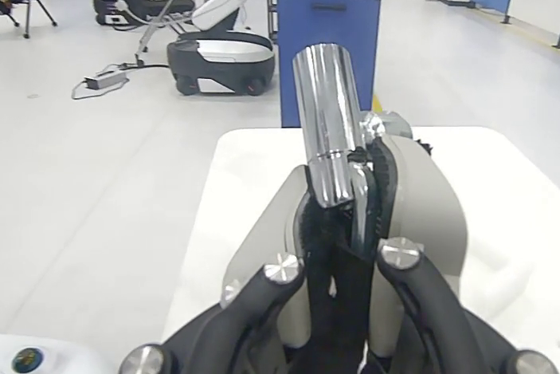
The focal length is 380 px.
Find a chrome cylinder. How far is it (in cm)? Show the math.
Pixel: (323, 75)
Endpoints: (302, 129), (360, 119)
Size in the image = √((360 - 302)² + (129 - 119)²) = 59 px
True size ≈ 1.8 cm
Depth = focal length · true size / size in the image = 380 · 1.8 / 59 = 11.6 cm
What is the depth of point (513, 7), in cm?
510.3
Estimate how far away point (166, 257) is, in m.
1.459
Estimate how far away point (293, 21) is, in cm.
154.8
